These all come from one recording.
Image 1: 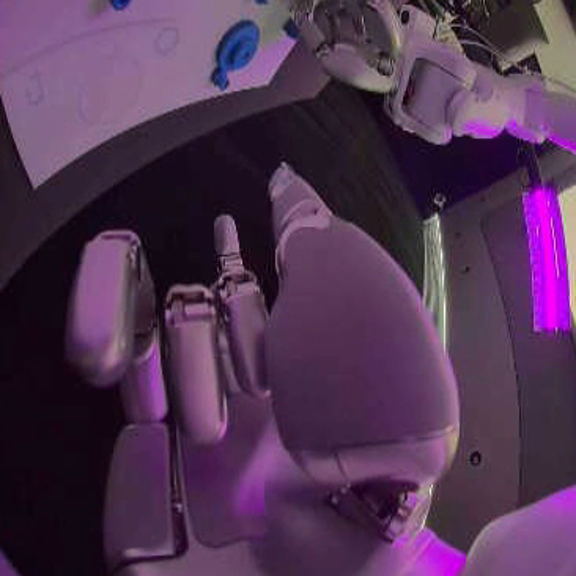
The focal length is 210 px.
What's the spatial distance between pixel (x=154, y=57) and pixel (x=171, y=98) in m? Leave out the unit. 0.065
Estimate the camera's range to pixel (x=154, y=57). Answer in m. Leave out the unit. 0.120
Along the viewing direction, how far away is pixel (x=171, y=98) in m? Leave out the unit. 0.182
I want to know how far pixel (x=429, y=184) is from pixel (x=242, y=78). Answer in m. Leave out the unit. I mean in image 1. 2.671
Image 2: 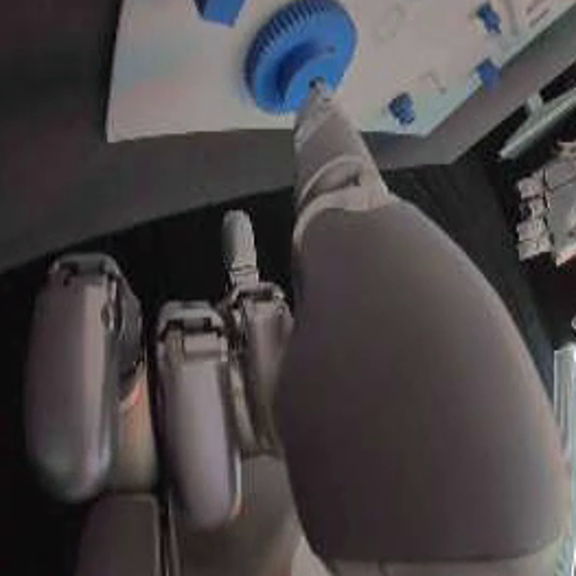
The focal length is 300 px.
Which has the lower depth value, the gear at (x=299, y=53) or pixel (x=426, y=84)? gear at (x=299, y=53)
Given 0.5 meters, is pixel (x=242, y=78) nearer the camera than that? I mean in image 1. Yes.
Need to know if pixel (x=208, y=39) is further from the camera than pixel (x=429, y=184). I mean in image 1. No.
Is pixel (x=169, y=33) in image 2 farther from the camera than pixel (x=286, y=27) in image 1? No.
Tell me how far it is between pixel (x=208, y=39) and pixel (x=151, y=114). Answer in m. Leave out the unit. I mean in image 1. 0.093
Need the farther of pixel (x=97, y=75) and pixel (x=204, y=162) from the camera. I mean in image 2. pixel (x=204, y=162)
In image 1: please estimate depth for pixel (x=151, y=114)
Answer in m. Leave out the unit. 0.178
